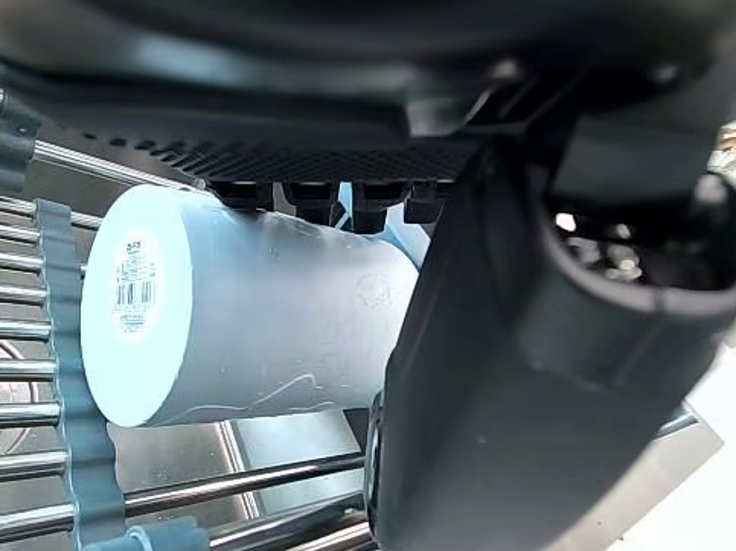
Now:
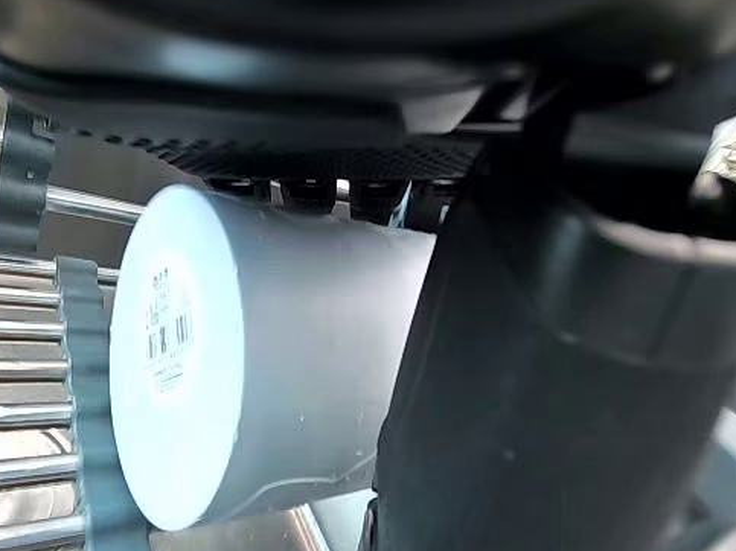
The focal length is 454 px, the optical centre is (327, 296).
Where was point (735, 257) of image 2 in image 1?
moved
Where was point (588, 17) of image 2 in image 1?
on the gripper
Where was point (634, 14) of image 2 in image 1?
on the gripper
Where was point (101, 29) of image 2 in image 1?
on the gripper
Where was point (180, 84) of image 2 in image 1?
on the gripper
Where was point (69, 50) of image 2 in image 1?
on the gripper
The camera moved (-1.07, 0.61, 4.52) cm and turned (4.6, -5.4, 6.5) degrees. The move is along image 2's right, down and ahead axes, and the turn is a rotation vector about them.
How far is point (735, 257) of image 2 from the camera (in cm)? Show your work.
In image 1: it moved, so can't triangulate
Depth ≈ 4.2 cm
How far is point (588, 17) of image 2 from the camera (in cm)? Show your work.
In image 1: it moves with the camera, so can't triangulate
Depth ≈ 4.2 cm
